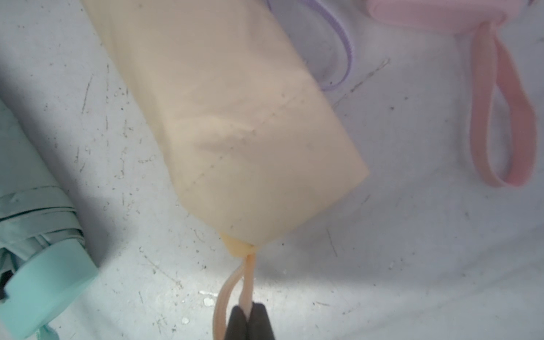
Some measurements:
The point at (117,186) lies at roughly 13.4 cm from the camera.
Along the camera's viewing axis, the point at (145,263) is 13.4 cm out.
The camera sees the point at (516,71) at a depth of 11.6 cm.
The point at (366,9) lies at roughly 12.7 cm from the camera.
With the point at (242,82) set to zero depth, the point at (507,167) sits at 4.5 cm.
